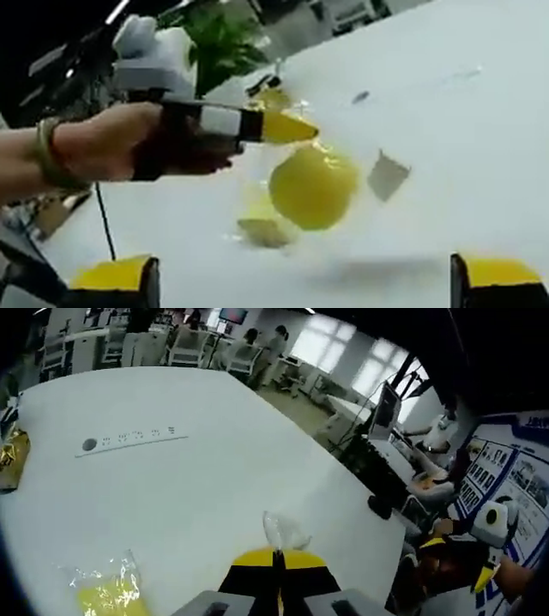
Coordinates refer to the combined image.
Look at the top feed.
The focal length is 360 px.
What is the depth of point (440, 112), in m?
0.512
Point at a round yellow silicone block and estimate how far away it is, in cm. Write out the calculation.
Location: (311, 186)
Endpoints: (273, 168), (347, 205)
Span in pixels = √((347 − 273)² + (205 − 168)²) = 83 px
Real span ≈ 7.3 cm
Depth = focal length × real span ÷ span in pixels = 360 × 7.3 ÷ 83 = 31.7 cm
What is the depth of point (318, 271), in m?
0.364
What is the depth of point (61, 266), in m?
0.758
